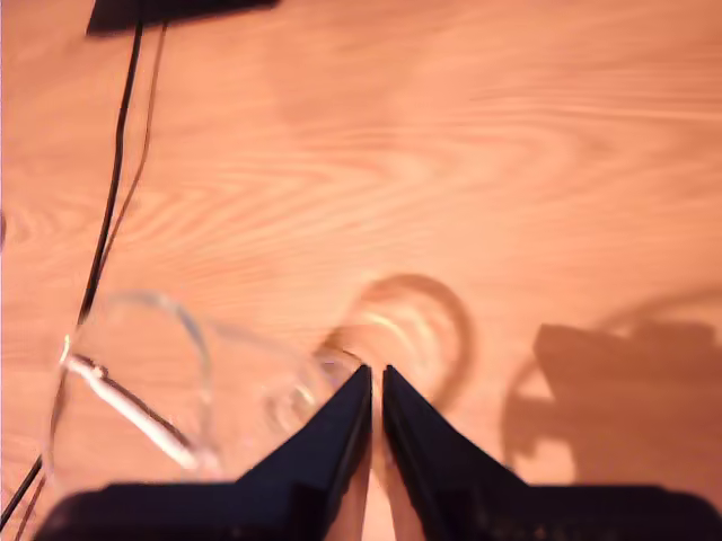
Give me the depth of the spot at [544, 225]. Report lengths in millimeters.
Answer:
Approximately 221 millimeters.
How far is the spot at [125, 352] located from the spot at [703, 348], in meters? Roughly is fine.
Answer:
Roughly 0.29 meters in a straight line.
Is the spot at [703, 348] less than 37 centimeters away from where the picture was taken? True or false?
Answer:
True.
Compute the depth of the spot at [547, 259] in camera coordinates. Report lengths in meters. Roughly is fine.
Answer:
About 0.22 meters from the camera.
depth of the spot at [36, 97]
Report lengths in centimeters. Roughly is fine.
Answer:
I'd say 43 centimeters.
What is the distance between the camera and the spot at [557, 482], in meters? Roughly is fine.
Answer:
It's roughly 0.19 meters from the lens.
